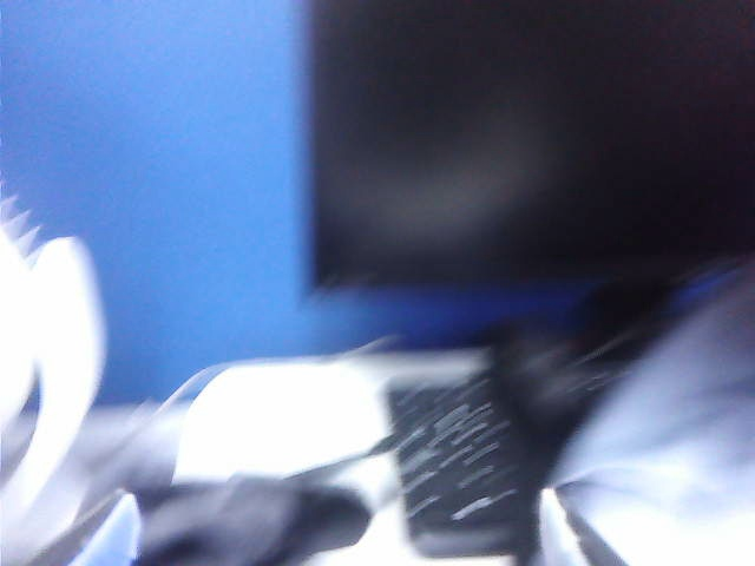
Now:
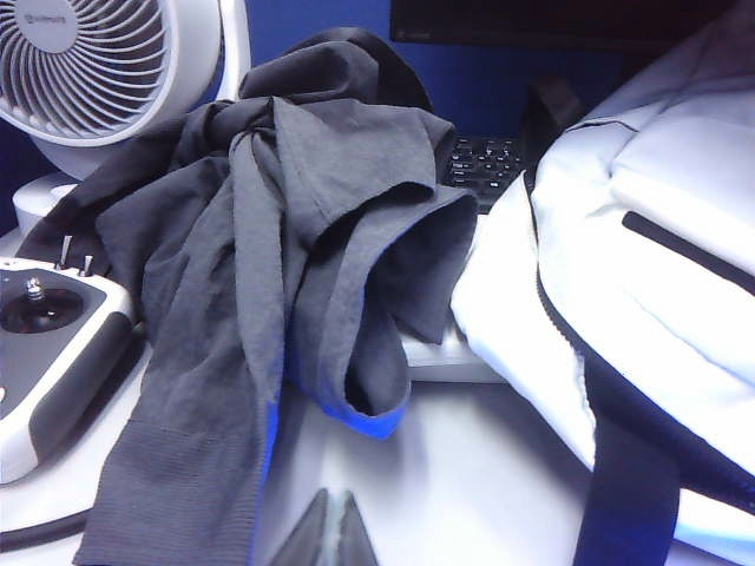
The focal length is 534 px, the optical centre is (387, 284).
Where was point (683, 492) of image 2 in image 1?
out of view
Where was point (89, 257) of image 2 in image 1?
out of view
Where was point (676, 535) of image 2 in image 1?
out of view
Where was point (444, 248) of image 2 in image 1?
out of view
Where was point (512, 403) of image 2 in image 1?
out of view
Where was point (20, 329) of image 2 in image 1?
out of view
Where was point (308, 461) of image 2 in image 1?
out of view
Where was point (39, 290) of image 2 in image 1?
out of view
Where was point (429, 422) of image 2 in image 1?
out of view
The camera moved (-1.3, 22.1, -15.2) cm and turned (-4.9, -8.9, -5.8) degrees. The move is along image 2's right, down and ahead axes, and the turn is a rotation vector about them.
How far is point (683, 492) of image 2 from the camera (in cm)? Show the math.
Same point in image 1: out of view, so can't triangulate
Estimated depth ≈ 23.2 cm
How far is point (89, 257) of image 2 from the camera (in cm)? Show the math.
Same point in image 1: out of view, so can't triangulate
Estimated depth ≈ 36.5 cm
